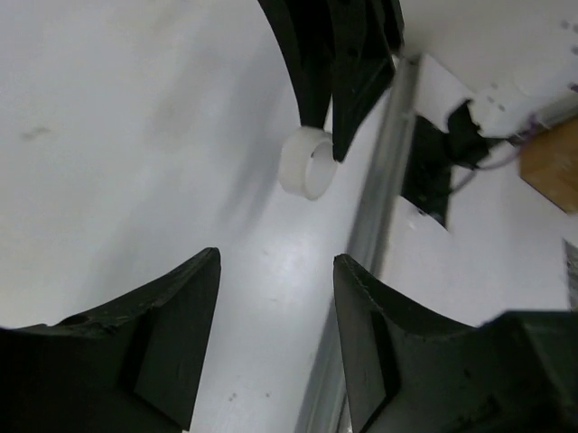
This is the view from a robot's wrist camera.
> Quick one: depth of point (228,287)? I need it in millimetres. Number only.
405
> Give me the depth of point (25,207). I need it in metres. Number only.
0.331
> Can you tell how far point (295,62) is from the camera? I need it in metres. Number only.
0.237
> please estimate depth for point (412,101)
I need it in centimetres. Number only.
69.9
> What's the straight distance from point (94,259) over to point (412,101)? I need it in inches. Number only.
24.5
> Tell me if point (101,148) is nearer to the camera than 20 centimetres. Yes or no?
No
